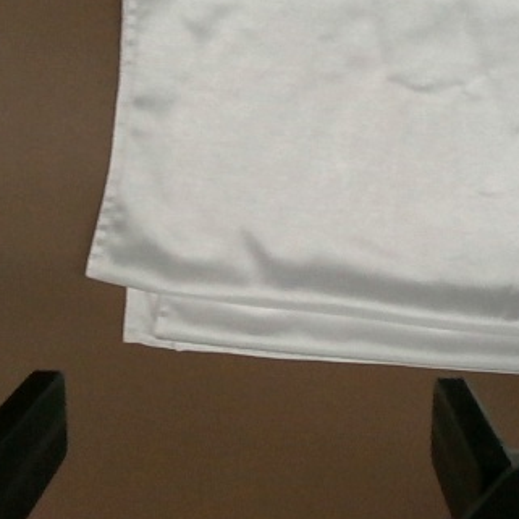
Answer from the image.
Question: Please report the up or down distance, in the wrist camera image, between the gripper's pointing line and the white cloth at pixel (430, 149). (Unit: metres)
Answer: 0.047 m up

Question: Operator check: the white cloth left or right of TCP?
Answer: Right

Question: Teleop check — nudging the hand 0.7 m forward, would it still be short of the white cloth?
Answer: No

